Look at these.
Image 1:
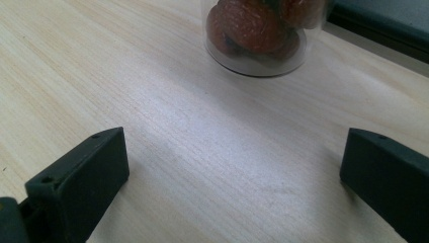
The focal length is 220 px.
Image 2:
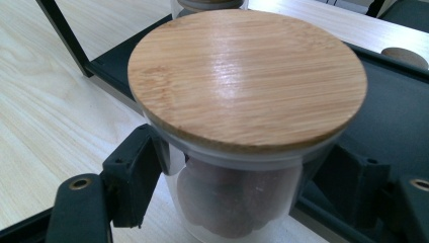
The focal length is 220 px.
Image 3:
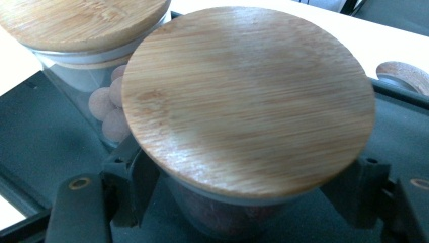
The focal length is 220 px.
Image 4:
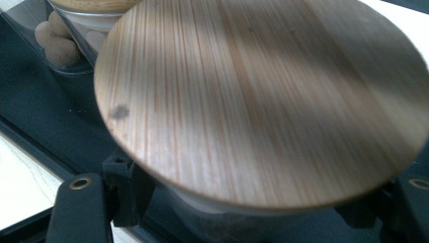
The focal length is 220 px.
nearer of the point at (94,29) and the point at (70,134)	The point at (94,29)
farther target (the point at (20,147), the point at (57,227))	The point at (20,147)
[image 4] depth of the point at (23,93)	6 inches
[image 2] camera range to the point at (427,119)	8 inches
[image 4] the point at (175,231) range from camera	4 inches
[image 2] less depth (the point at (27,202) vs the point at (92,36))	The point at (27,202)
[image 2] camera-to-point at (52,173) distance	7 inches
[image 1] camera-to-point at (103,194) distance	3 inches
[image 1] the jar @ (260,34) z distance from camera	4 inches
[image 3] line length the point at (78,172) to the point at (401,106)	9 inches
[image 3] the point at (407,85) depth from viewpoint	9 inches
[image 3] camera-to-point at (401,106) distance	7 inches
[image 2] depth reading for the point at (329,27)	12 inches
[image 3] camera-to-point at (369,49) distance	9 inches
